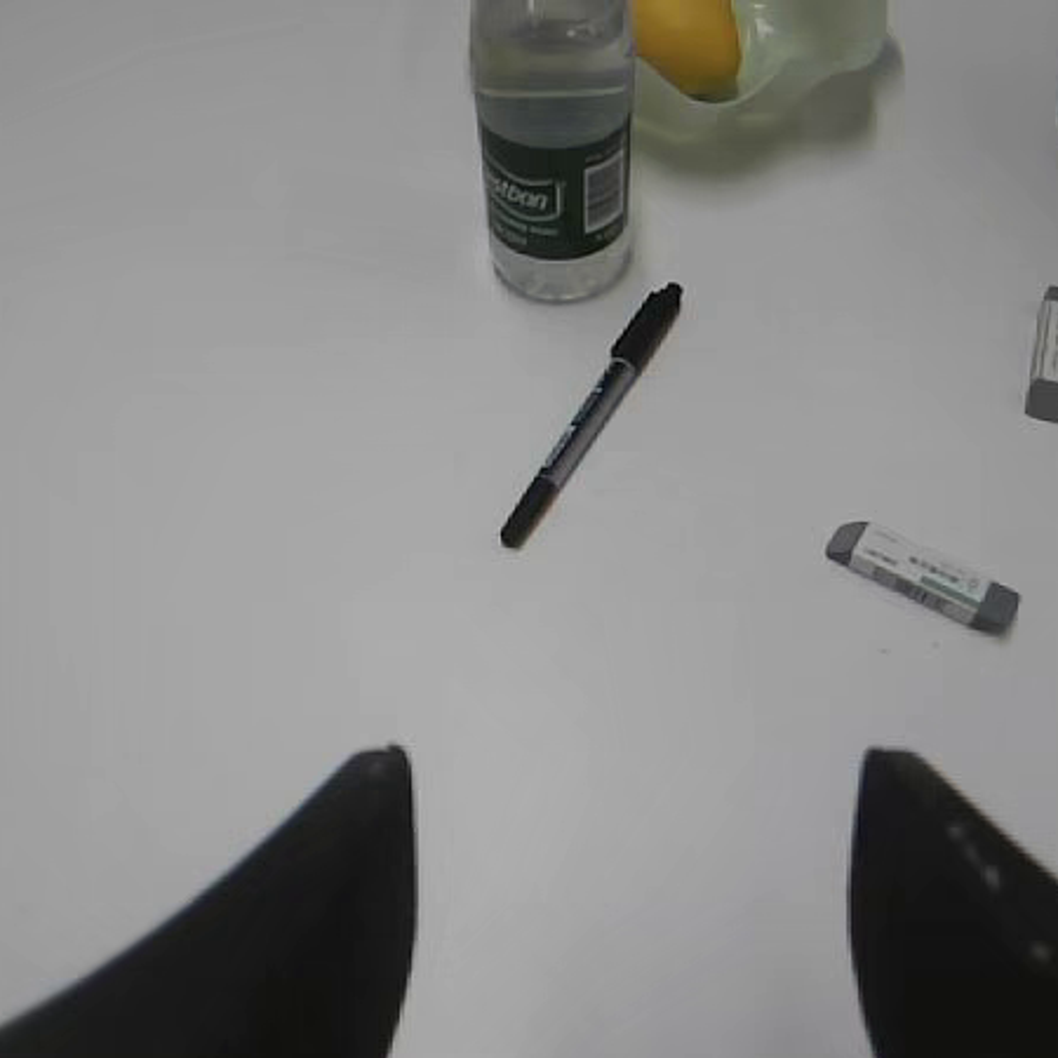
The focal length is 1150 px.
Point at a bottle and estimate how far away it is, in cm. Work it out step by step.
Pixel: (548, 59)
Edge pixels: (483, 150), (628, 150)
Size in pixels = 628 - 483 = 145 px
Real size ≈ 5.4 cm
Distance from the camera = focal length · real size / size in pixels = 1150 · 5.4 / 145 = 42.8 cm
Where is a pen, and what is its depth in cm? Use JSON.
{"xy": [654, 318], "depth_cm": 46.2}
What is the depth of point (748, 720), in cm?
37.1
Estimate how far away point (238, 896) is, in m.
0.088
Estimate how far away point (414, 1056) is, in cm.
31.3
